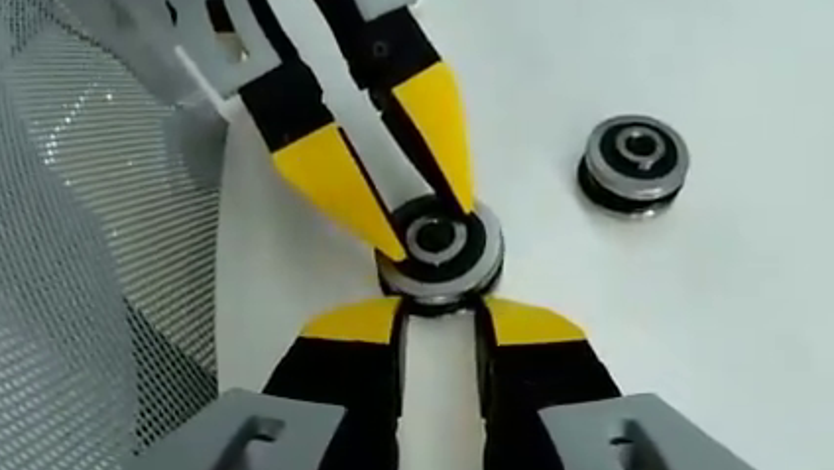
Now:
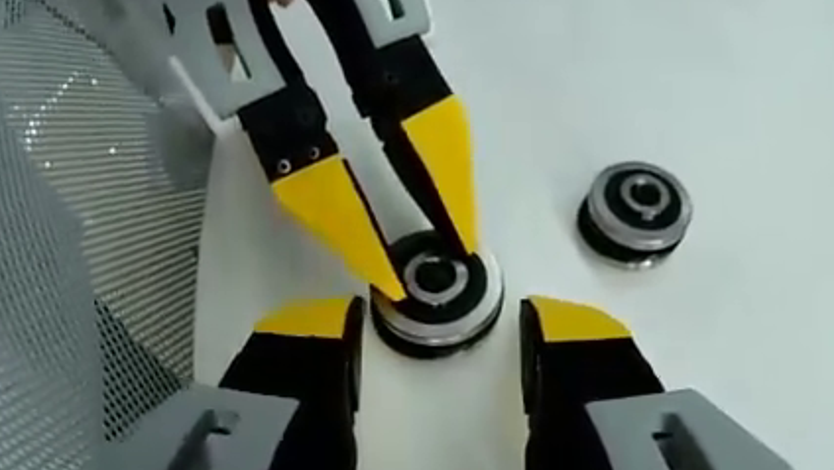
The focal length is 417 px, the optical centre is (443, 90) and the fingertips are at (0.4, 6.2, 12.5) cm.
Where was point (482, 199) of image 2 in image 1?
[476, 159]
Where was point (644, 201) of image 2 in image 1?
[639, 152]
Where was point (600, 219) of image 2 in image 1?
[597, 172]
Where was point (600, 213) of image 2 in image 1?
[597, 166]
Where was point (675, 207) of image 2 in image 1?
[672, 156]
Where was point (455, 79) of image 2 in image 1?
[452, 50]
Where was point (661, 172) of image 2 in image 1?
[656, 123]
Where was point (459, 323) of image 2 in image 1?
[460, 281]
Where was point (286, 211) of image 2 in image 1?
[287, 182]
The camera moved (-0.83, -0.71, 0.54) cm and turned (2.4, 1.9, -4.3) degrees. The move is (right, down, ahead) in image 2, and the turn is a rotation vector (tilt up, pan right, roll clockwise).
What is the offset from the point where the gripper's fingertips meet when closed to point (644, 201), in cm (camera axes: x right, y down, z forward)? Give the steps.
Same point in image 1: (639, 152)
Lens distortion: too large to triangulate
Depth ≈ 13.5 cm
Right of the camera ≈ 7.3 cm
Down from the camera ≈ 4.0 cm
From the fingertips = (right, down, depth) - fingertips = (7.3, 4.0, 13.5) - (0.4, 6.2, 12.5) = (6.9, -2.2, 1.0) cm
Is that point where the fingertips would close? no
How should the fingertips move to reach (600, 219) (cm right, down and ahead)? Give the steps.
Same point in image 1: (597, 172)
Lens distortion: too large to triangulate
Depth ≈ 13.4 cm
Right of the camera ≈ 5.5 cm
Down from the camera ≈ 4.5 cm
From the fingertips = (right, down, depth) - fingertips = (5.5, 4.5, 13.4) - (0.4, 6.2, 12.5) = (5.1, -1.7, 0.9) cm
Is that point where the fingertips would close? no
